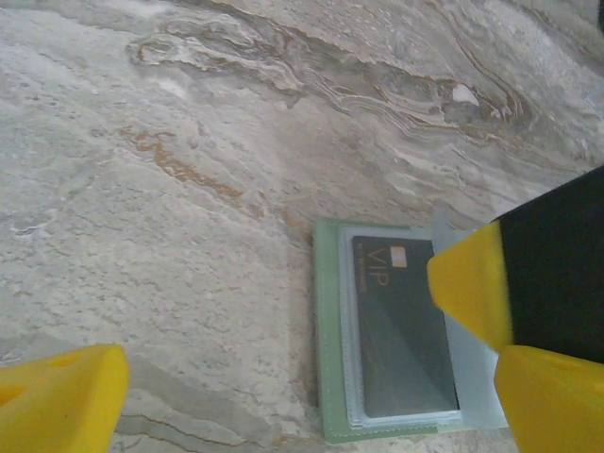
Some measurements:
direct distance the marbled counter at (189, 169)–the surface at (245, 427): 127 mm
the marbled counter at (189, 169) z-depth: 195 mm
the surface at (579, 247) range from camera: 80 mm
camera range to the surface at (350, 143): 227 mm
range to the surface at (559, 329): 84 mm
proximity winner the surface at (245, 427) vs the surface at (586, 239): The surface at (586, 239)
